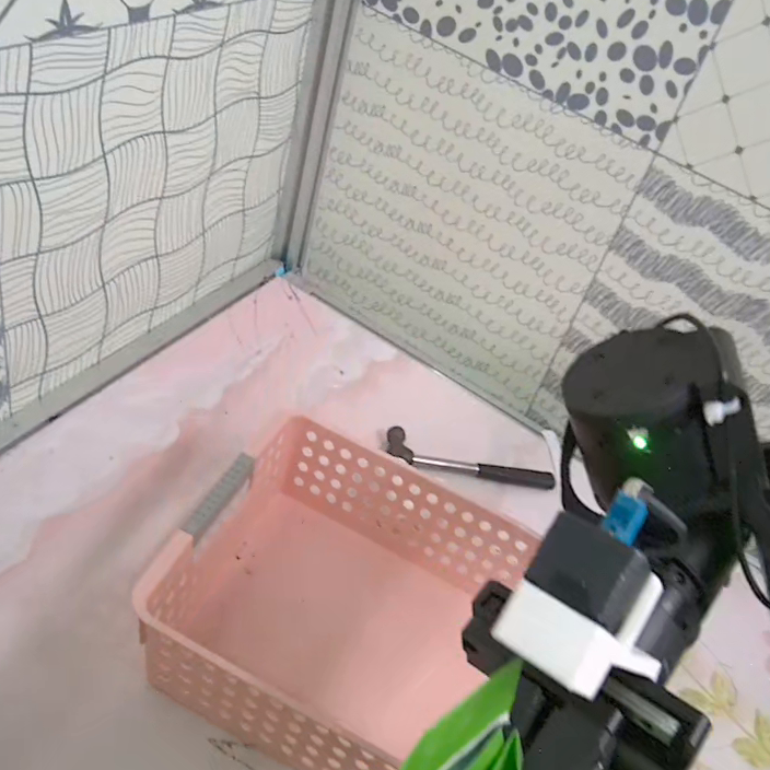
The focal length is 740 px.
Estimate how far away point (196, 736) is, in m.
0.473
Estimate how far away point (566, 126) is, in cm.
67.8
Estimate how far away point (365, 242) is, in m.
0.852
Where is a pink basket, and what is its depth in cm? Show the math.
Pixel: (305, 605)
Endpoints: (247, 741), (405, 465)
Size in the image = sqrt((405 - 247)^2 + (741 - 465)^2) = 318 px
Real size ≈ 22.4 cm
Distance from the camera = focal length * real size / size in the image = 740 * 22.4 / 318 = 52.1 cm
